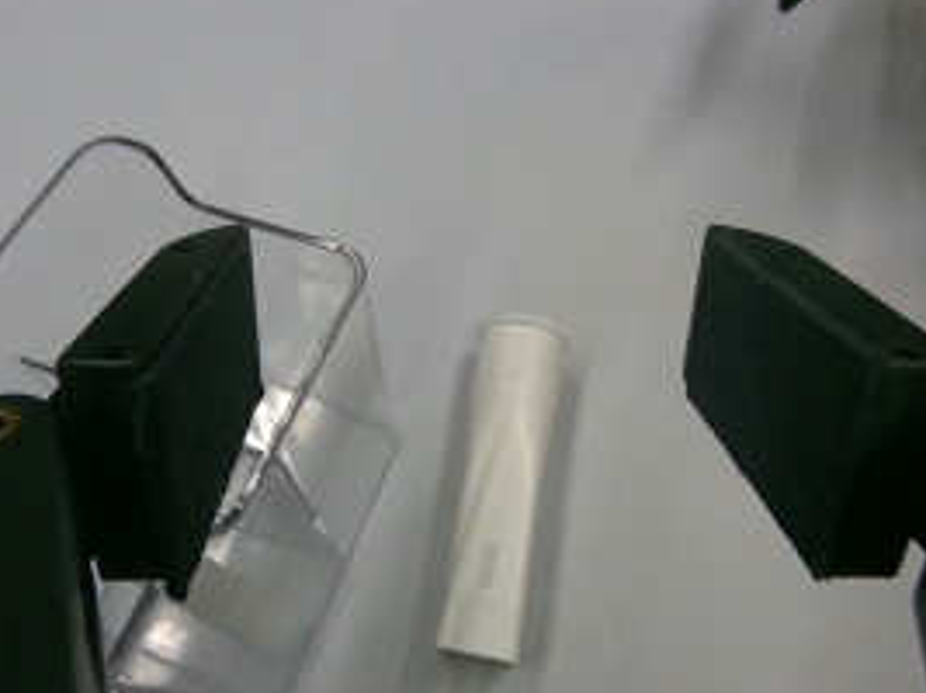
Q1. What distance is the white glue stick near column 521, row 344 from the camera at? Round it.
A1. 21 centimeters.

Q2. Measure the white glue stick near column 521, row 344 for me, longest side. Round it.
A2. 9 centimeters.

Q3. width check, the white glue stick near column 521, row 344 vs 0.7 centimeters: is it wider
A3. Yes.

